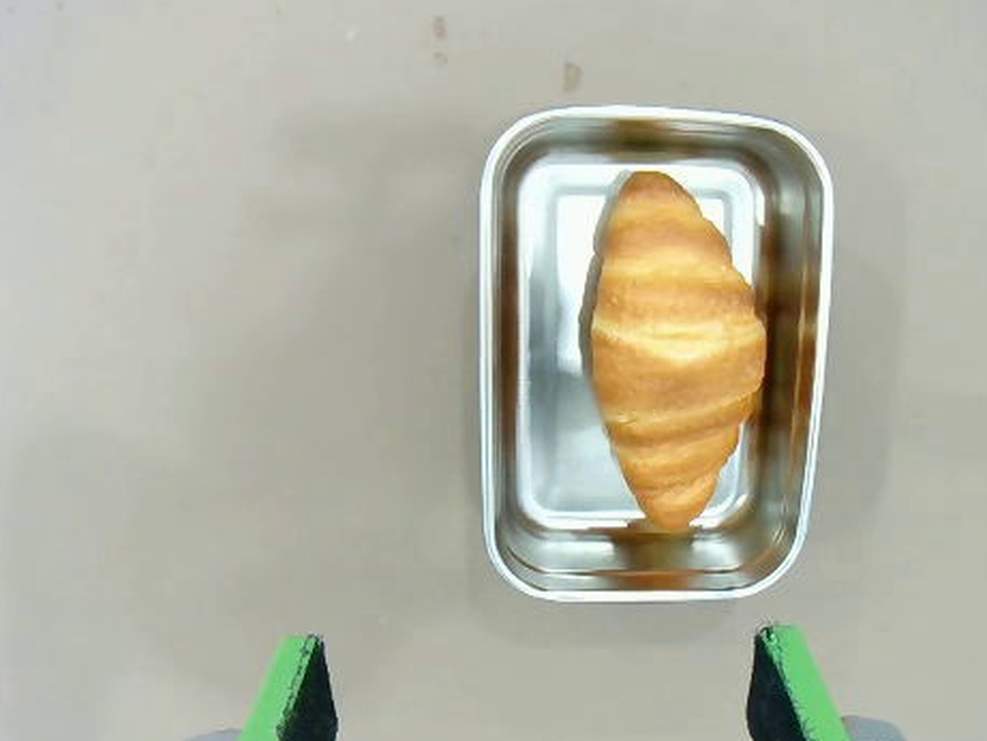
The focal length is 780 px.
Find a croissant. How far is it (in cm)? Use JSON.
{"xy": [675, 324], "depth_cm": 28.0}
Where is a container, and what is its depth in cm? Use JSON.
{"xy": [566, 532], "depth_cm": 35.0}
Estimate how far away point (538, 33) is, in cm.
28.9
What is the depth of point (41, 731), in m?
0.398
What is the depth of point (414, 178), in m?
0.308
